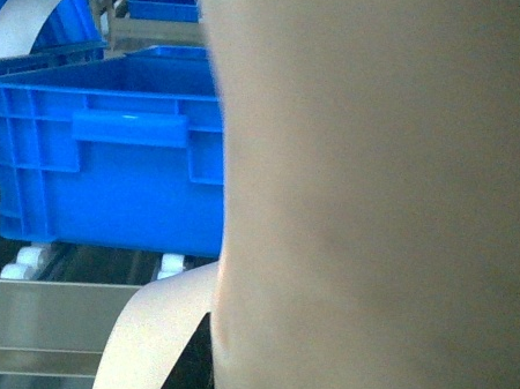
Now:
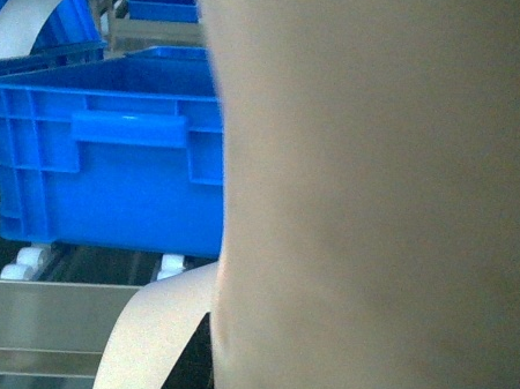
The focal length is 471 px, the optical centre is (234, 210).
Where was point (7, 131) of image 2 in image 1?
[7, 130]
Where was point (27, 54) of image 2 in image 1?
[27, 54]
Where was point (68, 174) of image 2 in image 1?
[69, 174]
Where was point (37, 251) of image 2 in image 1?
[37, 250]
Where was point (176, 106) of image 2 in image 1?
[176, 106]
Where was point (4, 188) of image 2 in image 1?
[4, 188]
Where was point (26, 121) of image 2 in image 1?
[26, 121]
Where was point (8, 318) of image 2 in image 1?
[8, 317]
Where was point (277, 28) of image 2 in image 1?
[286, 21]
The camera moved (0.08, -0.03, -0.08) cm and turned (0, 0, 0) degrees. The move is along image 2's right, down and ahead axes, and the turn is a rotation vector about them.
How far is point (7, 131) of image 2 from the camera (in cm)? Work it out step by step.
Same point in image 1: (7, 130)
Lens distortion: small
With the camera's turn undone = (7, 130) rotated by (0, 0, 0) degrees = (7, 130)
Disparity in y = 130 - 131 = -1 px, too small to triangulate
Estimated depth ≈ 43.4 cm
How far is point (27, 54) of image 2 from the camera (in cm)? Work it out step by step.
Same point in image 1: (27, 54)
Lens distortion: small
With the camera's turn undone = (27, 54) rotated by (0, 0, 0) degrees = (27, 54)
Disparity in x = 27 - 27 = 0 px, too small to triangulate
Estimated depth ≈ 70.2 cm
